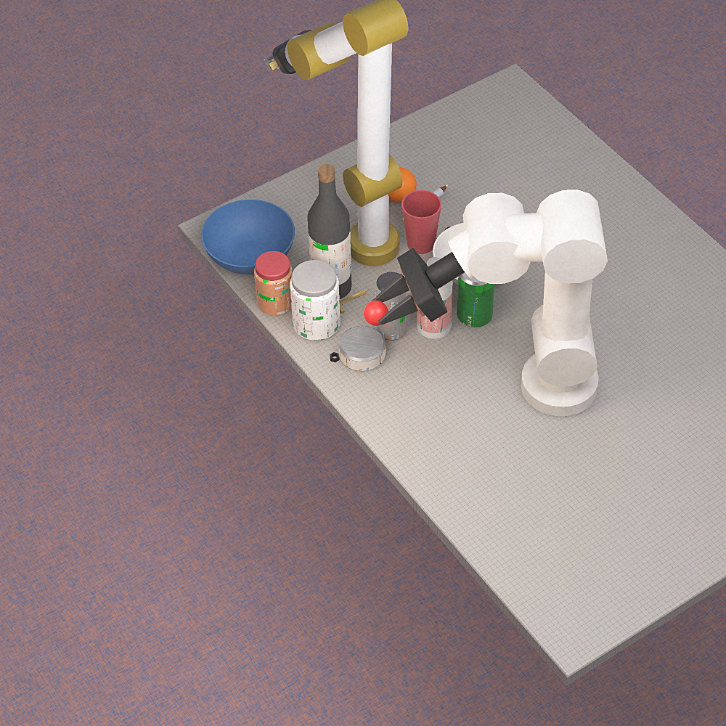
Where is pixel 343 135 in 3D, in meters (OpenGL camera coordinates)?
(-0.051, 0.587, -4.643)

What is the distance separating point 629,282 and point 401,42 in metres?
1.709

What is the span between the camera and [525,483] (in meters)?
3.081

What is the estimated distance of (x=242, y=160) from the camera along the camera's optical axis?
4.588 metres

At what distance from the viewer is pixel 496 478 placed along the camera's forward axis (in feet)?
10.135

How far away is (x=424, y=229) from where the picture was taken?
336.7cm

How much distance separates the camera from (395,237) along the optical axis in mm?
3412

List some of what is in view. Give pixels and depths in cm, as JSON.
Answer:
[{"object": "bowl", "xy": [246, 234], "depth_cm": 346.0}, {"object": "can", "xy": [361, 348], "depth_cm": 323.6}]

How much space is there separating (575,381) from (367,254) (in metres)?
0.509

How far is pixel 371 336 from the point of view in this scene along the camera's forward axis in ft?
10.672

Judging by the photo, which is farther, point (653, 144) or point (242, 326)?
point (653, 144)

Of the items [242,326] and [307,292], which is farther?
[242,326]

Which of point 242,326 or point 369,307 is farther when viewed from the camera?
point 242,326

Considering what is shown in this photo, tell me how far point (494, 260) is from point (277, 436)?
3.882 ft

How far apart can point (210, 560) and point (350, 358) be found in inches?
30.82

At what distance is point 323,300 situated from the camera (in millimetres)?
3209

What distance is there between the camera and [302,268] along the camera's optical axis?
323.1 centimetres

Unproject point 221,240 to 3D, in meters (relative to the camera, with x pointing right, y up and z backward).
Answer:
(-0.270, 0.234, -3.440)
